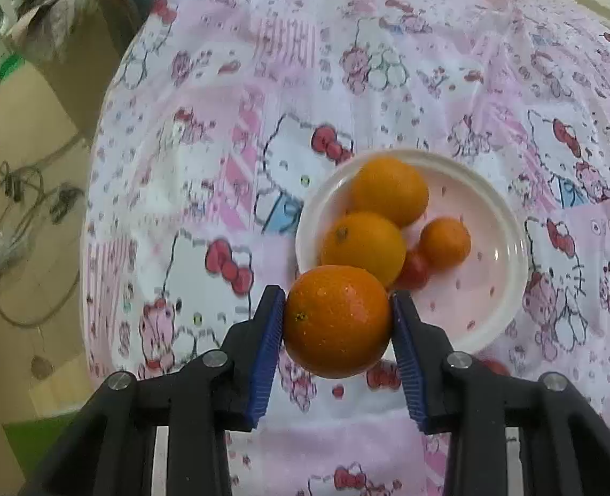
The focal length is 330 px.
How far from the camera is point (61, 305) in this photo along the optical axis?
0.75m

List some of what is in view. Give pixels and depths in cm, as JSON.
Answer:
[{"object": "white plate", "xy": [500, 299], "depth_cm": 23.6}, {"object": "red tomato", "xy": [414, 270], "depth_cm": 24.7}, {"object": "pink cartoon-print bedspread", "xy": [387, 58], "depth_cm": 33.7}]

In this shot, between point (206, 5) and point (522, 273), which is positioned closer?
point (522, 273)

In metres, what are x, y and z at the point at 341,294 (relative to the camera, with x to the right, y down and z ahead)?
(0.012, 0.016, 0.108)

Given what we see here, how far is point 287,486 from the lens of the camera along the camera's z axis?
18.6cm

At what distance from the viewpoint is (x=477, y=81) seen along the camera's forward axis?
331 mm

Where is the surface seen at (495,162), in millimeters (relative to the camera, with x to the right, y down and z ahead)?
(207, -90, 306)

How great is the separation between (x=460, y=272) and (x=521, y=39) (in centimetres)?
41.8

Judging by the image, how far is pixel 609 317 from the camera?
224mm

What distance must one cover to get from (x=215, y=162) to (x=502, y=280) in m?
0.28

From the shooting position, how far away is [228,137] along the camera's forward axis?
11.60 inches

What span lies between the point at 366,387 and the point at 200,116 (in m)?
0.29

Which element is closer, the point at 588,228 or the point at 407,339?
the point at 407,339

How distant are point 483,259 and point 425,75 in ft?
0.84

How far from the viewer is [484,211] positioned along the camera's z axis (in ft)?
0.90

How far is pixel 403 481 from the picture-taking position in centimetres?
19.3

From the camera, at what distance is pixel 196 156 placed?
0.928 feet

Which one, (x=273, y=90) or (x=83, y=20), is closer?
(x=273, y=90)
